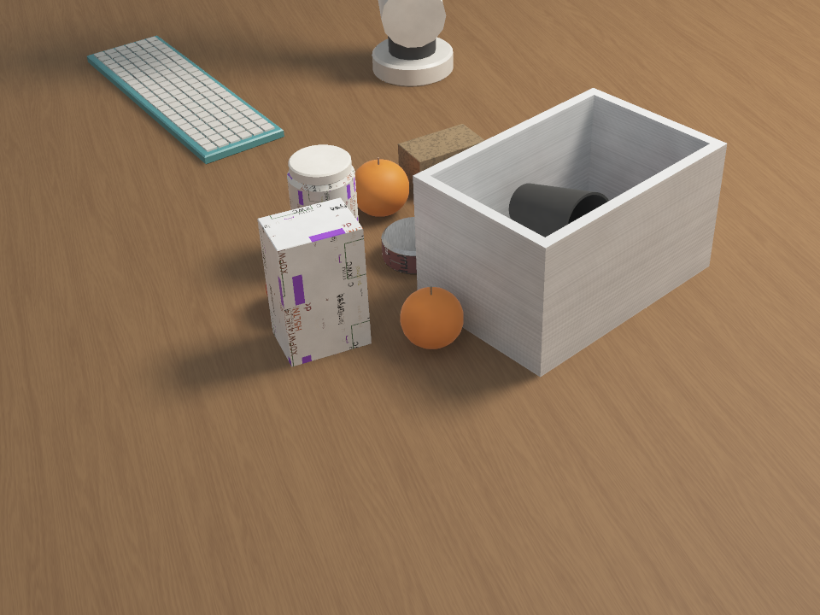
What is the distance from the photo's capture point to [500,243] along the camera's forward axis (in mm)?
1214

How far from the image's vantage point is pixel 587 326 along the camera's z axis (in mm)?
1283

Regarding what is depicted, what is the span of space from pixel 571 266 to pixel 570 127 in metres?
0.28

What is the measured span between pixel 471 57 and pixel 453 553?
1058mm

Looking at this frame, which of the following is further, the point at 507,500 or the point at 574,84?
the point at 574,84

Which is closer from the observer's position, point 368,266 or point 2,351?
point 2,351

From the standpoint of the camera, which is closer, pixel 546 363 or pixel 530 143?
pixel 546 363

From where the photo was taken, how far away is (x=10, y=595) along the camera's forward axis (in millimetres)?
1048

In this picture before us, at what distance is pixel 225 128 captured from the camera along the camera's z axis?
170.9 cm

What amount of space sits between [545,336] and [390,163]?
38.8 centimetres

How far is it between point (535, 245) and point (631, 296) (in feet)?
0.66

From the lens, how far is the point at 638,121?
1385 mm

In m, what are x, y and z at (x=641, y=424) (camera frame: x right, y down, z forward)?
(0.240, 0.121, 1.197)

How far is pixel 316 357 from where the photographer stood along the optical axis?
1.30m

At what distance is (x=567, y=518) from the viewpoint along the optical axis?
109.8 centimetres

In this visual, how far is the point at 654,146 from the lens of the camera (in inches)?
54.41

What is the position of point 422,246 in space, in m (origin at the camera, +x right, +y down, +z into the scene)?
(0.014, -0.070, 1.329)
